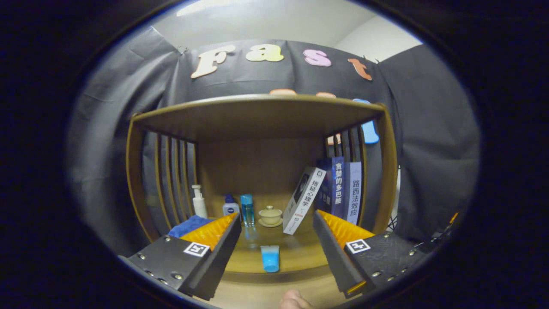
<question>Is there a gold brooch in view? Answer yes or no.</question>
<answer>no</answer>
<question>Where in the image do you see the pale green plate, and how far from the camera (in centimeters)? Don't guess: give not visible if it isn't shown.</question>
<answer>not visible</answer>
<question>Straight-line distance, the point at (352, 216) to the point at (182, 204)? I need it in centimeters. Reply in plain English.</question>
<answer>I'd say 49.7 centimetres.</answer>
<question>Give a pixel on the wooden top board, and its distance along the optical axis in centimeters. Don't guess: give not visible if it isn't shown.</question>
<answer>(257, 111), 25.5 centimetres</answer>
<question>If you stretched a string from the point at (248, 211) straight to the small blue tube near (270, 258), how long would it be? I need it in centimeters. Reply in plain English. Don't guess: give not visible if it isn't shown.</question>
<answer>Roughly 22.6 centimetres in a straight line.</answer>
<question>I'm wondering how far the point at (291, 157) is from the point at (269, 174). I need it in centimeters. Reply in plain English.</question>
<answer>~11.4 centimetres</answer>
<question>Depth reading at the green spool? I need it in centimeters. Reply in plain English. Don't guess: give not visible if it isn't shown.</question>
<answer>not visible</answer>
